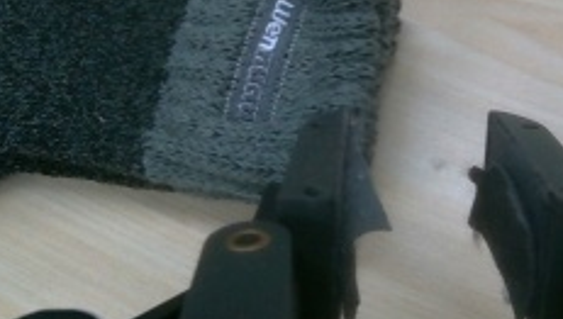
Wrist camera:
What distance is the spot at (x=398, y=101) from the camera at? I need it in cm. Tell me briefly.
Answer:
17.2 centimeters.
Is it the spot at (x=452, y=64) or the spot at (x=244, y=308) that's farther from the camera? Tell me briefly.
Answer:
Probably the spot at (x=452, y=64).
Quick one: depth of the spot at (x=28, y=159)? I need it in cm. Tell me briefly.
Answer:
It's 19.7 centimeters away.
